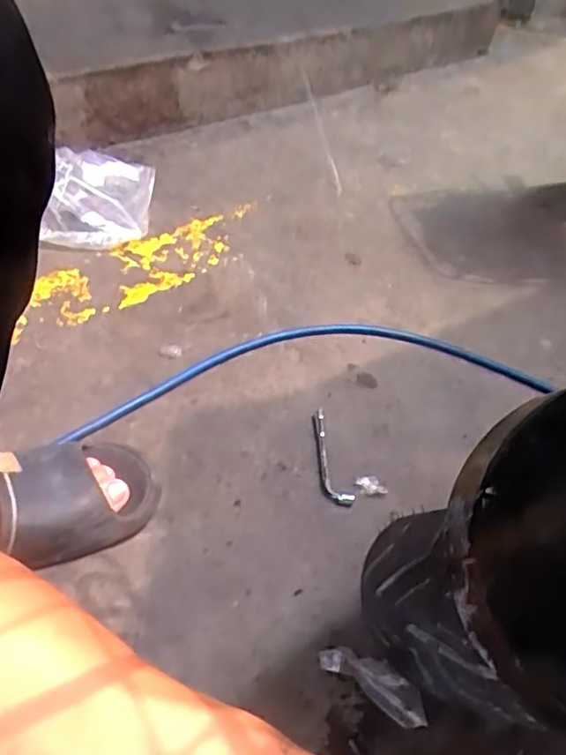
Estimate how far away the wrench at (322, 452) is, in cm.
63.7
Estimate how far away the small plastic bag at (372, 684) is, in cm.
48.0
